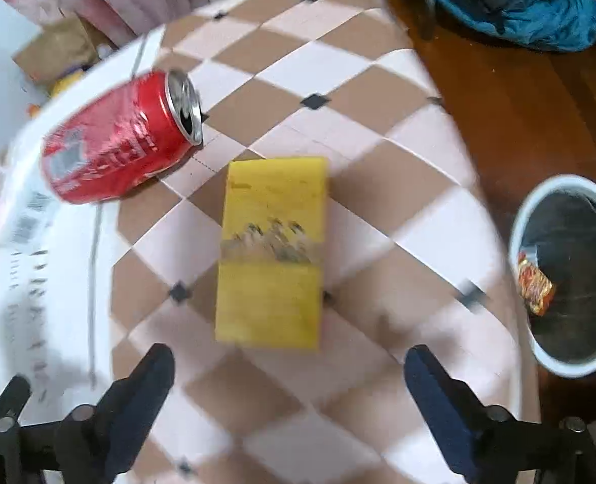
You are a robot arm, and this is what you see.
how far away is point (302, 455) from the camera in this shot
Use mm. About 144 mm from the camera.
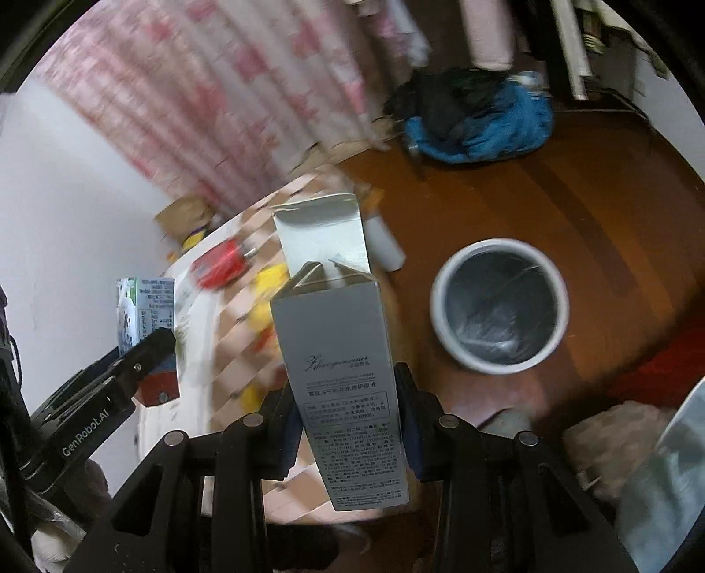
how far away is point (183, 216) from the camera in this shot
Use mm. About 1047 mm from the camera.
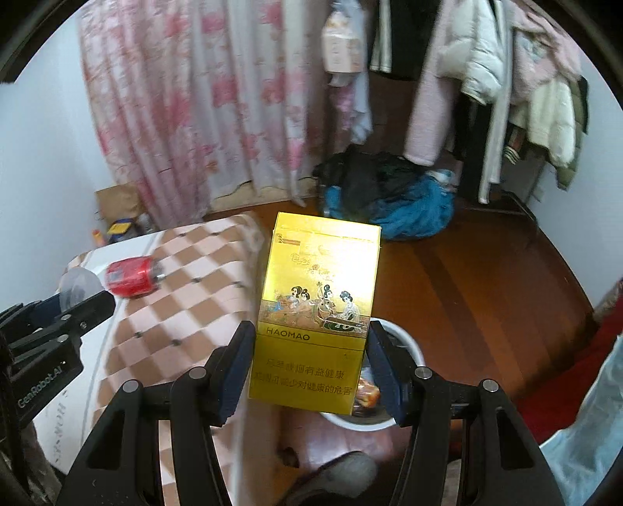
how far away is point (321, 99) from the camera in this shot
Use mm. About 886 mm from the camera.
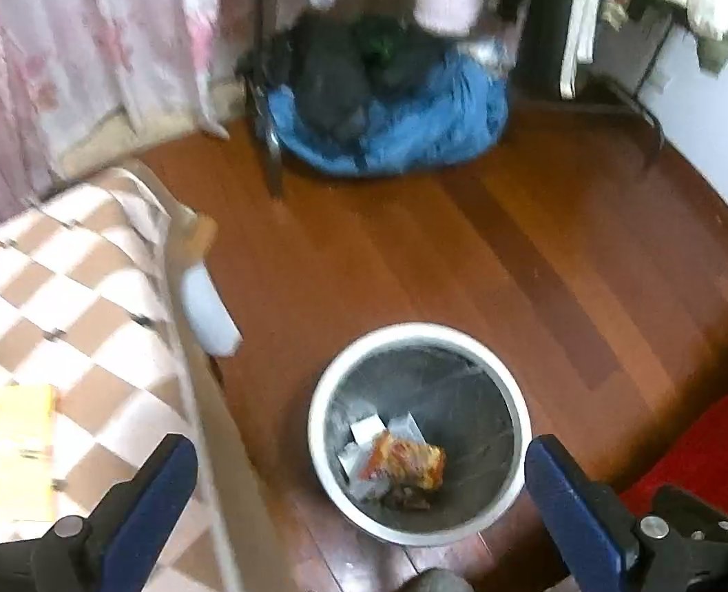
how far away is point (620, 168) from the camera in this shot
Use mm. About 1179 mm from the camera.
